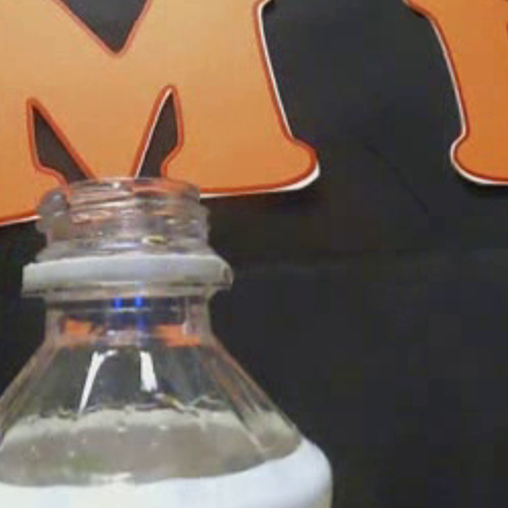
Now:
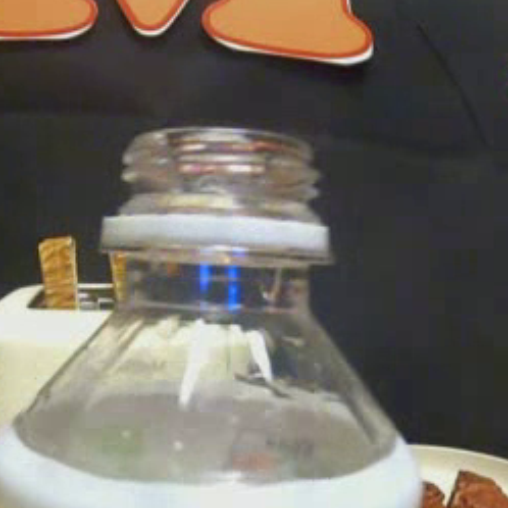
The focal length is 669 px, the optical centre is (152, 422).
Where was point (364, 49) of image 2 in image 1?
[311, 170]
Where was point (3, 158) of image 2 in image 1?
[13, 336]
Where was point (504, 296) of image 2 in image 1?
[493, 369]
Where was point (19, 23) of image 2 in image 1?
out of view
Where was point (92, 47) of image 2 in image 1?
hidden
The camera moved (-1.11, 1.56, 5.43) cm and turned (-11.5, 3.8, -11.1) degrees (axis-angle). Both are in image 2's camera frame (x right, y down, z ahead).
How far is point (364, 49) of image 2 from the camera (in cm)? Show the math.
In image 1: (311, 170)
Lens distortion: too large to triangulate
Depth by eye ≈ 46.5 cm
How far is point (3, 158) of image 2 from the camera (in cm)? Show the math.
In image 1: (13, 336)
Lens distortion: too large to triangulate
Depth by eye ≈ 48.3 cm
